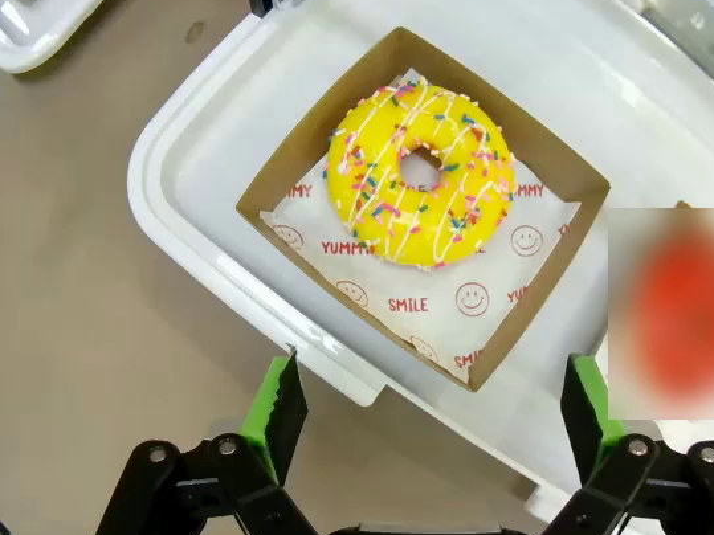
- To swap the places of the red-glazed donut near x=694, y=303 and the yellow sprinkled donut near x=427, y=229, which way in the image must the yellow sprinkled donut near x=427, y=229 move, right or left?
- Right.
- Is pulling the yellow sprinkled donut near x=427, y=229 to the left in the photo a way to move it away from the red-glazed donut near x=694, y=303?
- Yes.
